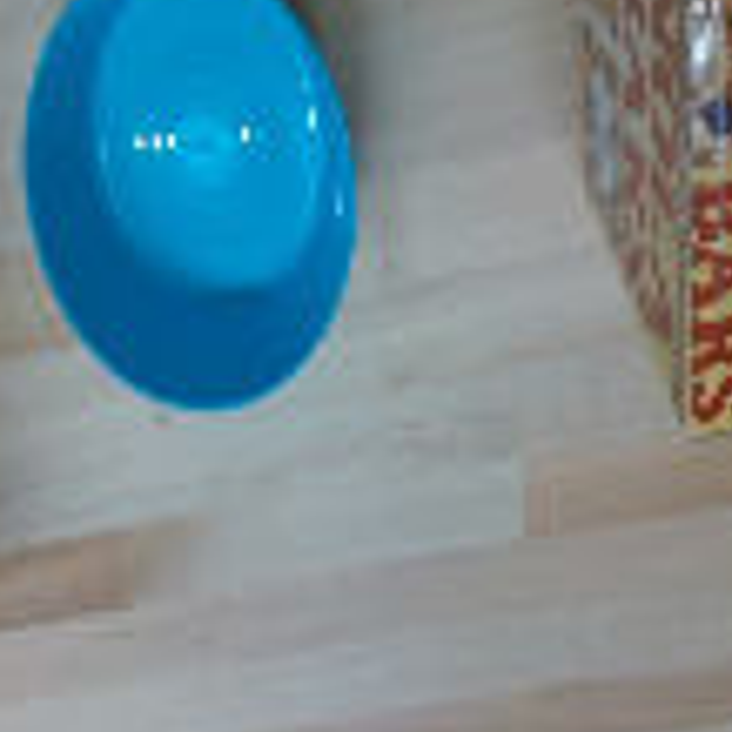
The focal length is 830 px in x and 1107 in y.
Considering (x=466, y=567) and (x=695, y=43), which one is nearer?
(x=695, y=43)

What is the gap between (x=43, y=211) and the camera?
12.62 inches

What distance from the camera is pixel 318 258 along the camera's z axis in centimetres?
33.5

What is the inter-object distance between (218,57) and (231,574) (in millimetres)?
189

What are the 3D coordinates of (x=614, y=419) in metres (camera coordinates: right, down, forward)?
(0.113, 0.018, 0.380)

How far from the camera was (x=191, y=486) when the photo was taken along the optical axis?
0.39 meters

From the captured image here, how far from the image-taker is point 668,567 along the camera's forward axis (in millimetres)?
412

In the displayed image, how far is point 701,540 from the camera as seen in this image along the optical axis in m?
0.41

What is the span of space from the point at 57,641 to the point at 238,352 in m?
0.17

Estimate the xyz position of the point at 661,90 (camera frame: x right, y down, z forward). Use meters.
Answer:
(0.086, -0.060, 0.246)

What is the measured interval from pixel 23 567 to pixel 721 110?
1.122ft

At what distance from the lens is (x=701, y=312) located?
0.797 ft

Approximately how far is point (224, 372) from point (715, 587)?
0.839 feet

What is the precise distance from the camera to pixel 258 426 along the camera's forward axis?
0.38 m

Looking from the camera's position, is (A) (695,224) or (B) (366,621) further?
(B) (366,621)

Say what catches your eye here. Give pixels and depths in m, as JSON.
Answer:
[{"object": "blue bowl", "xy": [191, 177], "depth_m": 0.335}, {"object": "printed snack box", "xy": [701, 184], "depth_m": 0.231}]

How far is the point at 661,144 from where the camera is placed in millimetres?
251
